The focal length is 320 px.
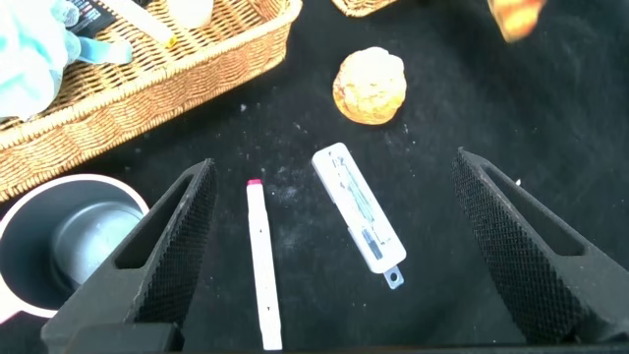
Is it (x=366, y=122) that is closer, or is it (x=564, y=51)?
(x=366, y=122)

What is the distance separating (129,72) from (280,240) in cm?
20.4

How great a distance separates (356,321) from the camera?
27.5cm

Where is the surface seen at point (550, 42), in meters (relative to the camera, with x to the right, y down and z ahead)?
(0.358, -0.196, 0.463)

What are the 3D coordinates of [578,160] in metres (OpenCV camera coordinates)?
(0.347, -0.019, 0.404)

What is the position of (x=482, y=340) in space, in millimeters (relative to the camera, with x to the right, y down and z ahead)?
(163, 155, 295)

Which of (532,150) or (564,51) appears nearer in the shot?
(532,150)

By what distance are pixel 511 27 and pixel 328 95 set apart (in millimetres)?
182

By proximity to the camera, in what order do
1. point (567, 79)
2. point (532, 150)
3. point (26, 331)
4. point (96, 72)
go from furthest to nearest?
point (567, 79), point (532, 150), point (96, 72), point (26, 331)

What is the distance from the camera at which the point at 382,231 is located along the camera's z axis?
11.58 inches

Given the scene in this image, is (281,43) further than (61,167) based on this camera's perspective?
Yes

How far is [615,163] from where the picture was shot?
419 millimetres

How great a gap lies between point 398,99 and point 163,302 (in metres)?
0.294

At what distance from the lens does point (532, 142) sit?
1.291 feet

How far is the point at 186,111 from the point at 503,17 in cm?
30.8

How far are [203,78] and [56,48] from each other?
10.1 centimetres

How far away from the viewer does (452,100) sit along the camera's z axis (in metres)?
0.382

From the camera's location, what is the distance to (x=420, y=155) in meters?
0.346

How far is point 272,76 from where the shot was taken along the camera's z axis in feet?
1.088

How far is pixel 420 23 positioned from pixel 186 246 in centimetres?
42.8

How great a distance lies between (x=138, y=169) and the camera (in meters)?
0.270

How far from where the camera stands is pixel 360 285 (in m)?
0.286

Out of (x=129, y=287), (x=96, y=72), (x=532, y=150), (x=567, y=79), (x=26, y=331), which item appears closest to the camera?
(x=129, y=287)
